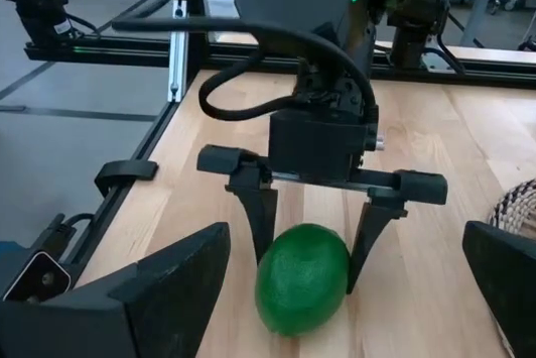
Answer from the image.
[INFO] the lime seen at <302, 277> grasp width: 2.5 in
